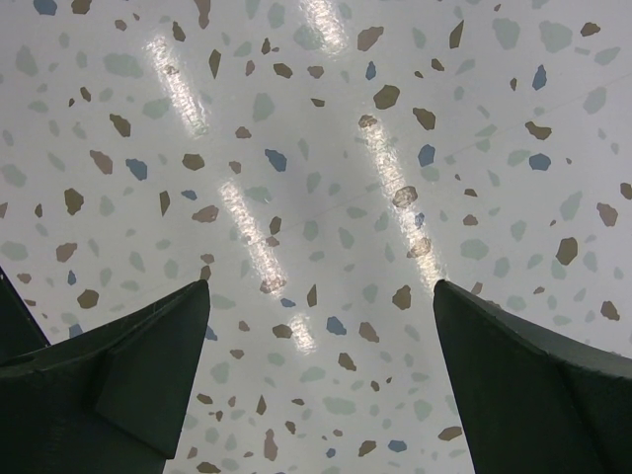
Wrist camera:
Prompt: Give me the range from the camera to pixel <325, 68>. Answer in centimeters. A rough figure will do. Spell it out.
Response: twenty-seven centimetres

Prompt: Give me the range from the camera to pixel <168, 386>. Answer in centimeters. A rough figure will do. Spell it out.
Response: eleven centimetres

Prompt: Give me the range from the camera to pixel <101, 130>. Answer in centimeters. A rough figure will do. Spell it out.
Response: twenty-eight centimetres

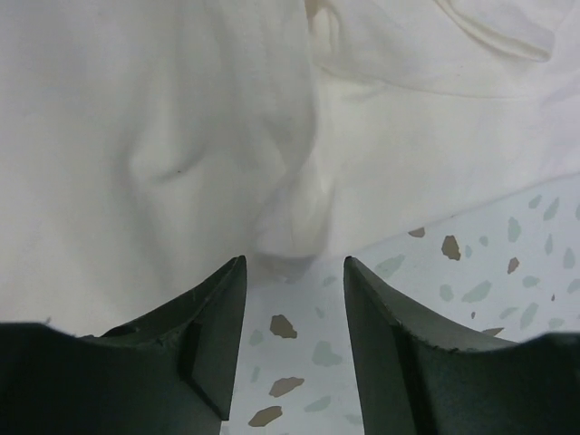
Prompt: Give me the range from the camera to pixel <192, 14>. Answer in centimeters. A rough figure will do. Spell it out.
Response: fourteen centimetres

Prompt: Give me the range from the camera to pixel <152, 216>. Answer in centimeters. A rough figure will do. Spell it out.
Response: sixteen centimetres

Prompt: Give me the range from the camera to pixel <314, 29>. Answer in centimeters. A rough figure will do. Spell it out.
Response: fifteen centimetres

